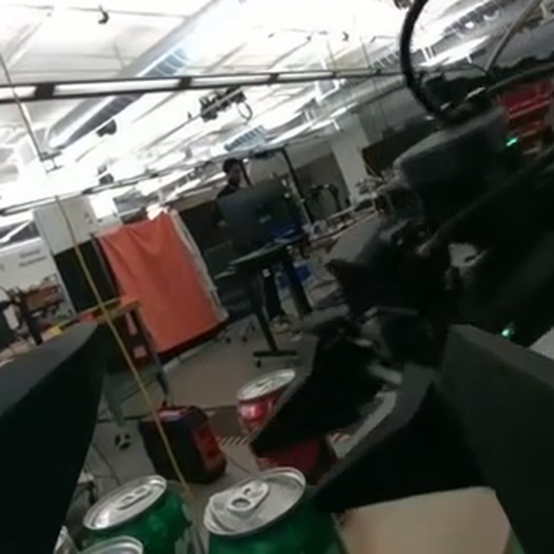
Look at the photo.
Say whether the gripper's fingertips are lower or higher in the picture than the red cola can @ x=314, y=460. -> Higher.
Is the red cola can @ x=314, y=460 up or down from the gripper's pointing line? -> Down.
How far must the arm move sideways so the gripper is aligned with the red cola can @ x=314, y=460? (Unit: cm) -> 5.9 centimeters right.
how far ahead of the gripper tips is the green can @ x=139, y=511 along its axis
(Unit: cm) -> 15.4 centimeters.
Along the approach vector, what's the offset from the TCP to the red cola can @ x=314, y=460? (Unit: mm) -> 258 millimeters.
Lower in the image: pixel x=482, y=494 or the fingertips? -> Pixel x=482, y=494.
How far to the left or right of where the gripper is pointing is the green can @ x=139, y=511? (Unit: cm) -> 6.1 centimeters left.
